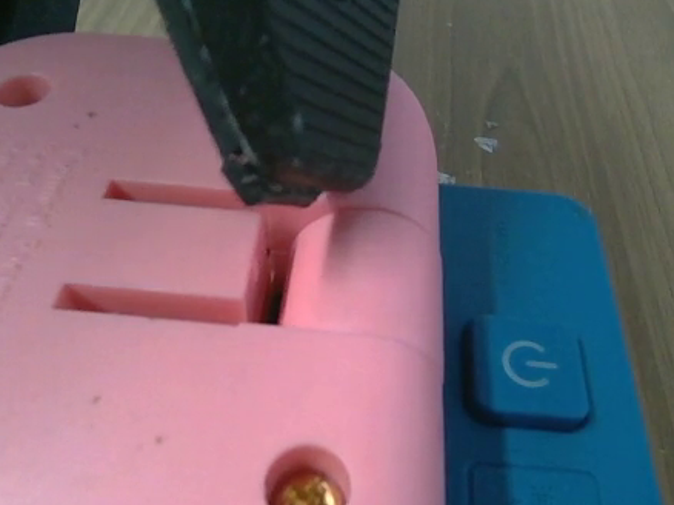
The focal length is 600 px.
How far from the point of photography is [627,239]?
7.72 inches

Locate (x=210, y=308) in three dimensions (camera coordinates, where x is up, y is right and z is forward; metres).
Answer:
(-0.005, -0.010, 0.049)

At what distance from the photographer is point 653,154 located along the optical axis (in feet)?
0.73

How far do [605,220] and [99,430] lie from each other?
0.638 feet

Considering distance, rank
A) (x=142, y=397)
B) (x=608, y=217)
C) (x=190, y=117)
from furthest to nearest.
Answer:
(x=608, y=217) → (x=190, y=117) → (x=142, y=397)

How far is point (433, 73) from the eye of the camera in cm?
25.7

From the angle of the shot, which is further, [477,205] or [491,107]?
[491,107]

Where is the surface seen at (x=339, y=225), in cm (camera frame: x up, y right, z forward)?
(0.2, 0.0, 5.6)

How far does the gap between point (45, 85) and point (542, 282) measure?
2.34 inches

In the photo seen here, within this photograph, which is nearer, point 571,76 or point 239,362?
point 239,362

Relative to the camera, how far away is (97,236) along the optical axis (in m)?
0.05

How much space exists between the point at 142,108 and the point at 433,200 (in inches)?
1.24

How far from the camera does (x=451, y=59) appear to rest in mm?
263

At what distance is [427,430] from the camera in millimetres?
45

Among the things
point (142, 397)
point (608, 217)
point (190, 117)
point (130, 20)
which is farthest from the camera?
point (130, 20)

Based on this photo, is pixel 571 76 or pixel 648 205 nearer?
pixel 648 205

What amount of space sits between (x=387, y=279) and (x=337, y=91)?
16 millimetres

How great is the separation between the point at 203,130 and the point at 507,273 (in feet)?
0.12

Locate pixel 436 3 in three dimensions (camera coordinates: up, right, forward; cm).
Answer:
(11.8, 4.7, 29.4)

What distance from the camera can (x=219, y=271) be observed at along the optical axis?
5.0 centimetres

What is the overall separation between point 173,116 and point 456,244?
0.04m

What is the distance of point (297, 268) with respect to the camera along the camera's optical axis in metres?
0.06

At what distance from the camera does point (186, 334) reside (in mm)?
46
